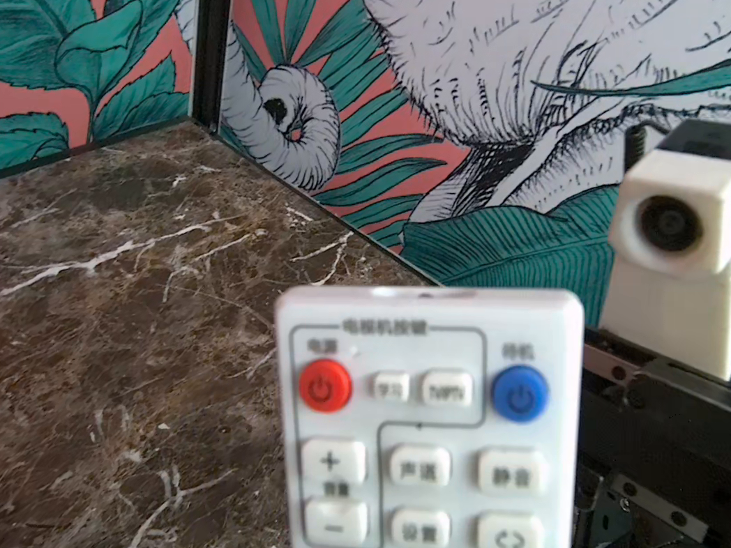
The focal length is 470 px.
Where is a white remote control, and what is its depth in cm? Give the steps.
Location: (428, 381)
Opposite edges: (289, 514), (571, 514)
Apparent size = 571 - 289 = 282 px
Physical size ~ 4.7 cm
Distance from the camera = focal length * physical size / apparent size = 470 * 4.7 / 282 = 7.8 cm
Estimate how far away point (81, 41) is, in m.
0.551
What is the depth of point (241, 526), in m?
0.377
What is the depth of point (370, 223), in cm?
75.6
